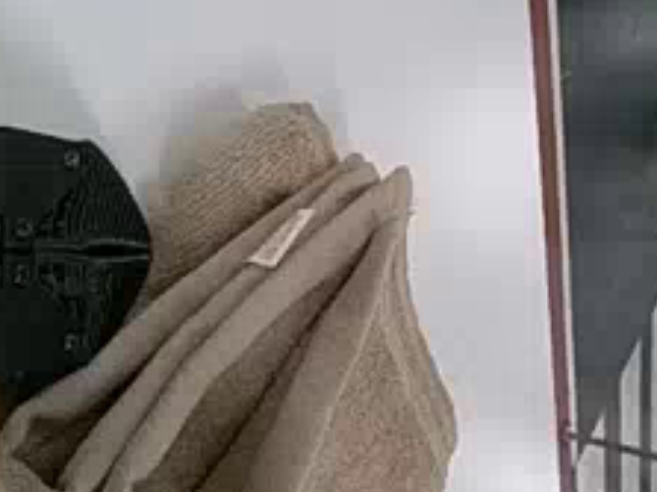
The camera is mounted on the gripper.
Question: please estimate depth for pixel (640,461)
Report lengths in m. Round it. Return JSON.
Answer: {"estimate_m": 4.4}

Question: I want to know how far pixel (623,422) is from the camera. Report lengths in m. Round it. Return JSON.
Answer: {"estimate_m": 4.0}

Question: From the viewpoint of this shot, is pixel (655,178) under 3.1 m away? Return JSON.
Answer: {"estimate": false}

Question: Tell me if pixel (590,340) is beyond 4.2 m from the camera. Return JSON.
Answer: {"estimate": false}

Question: depth check: pixel (567,225) vs pixel (634,190), which is farther
Return JSON.
Answer: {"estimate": "pixel (634,190)"}

Question: Estimate, in the real 3D scene, the distance from pixel (590,340) to pixel (655,178). Report lengths in m. Round it. Return JSON.
Answer: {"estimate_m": 1.5}

Question: Need depth of pixel (599,396) from the camera. Report lengths in m. Round it. Return JSON.
Answer: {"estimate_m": 3.5}

